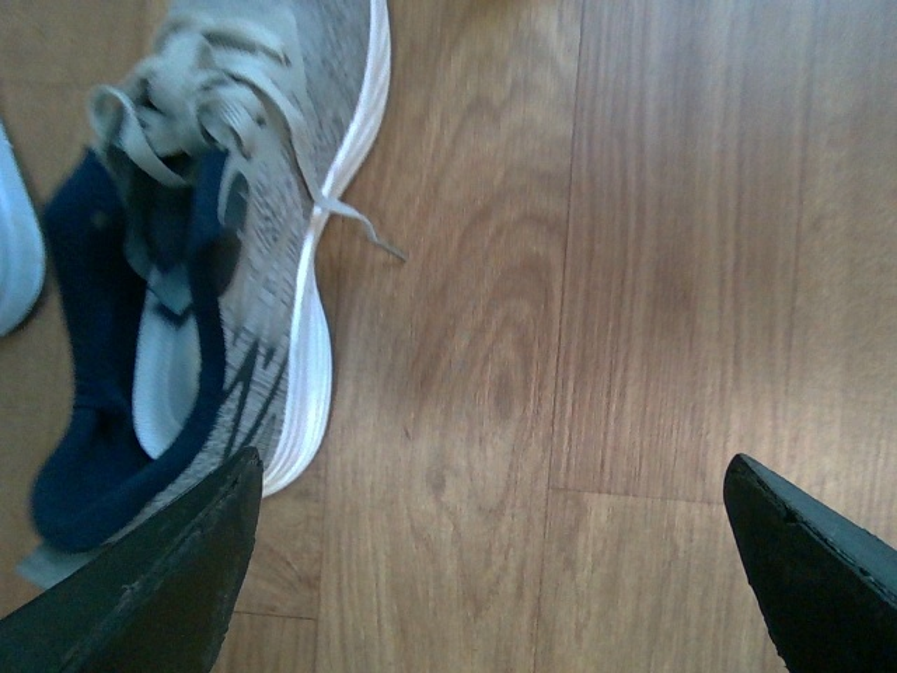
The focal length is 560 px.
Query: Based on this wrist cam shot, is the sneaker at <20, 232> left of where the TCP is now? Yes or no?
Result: Yes
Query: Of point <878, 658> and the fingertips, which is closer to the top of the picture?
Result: The fingertips
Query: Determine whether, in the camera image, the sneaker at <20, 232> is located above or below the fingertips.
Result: Above
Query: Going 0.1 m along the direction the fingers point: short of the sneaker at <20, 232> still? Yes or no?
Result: Yes
